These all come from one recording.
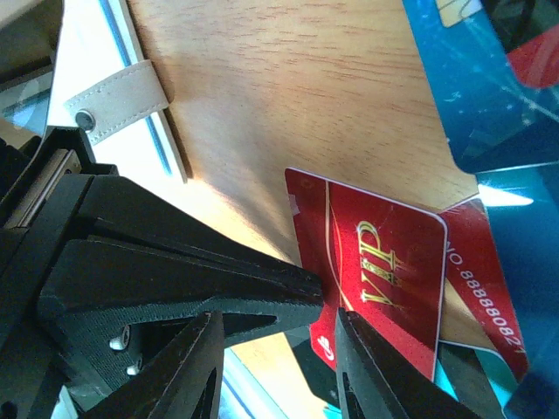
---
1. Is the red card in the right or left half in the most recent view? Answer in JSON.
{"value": "right"}
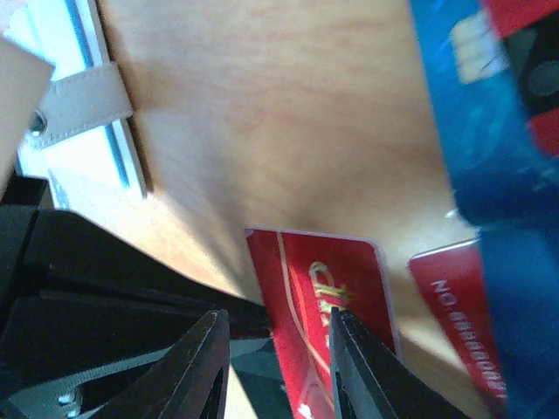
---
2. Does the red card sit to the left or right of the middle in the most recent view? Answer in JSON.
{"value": "right"}
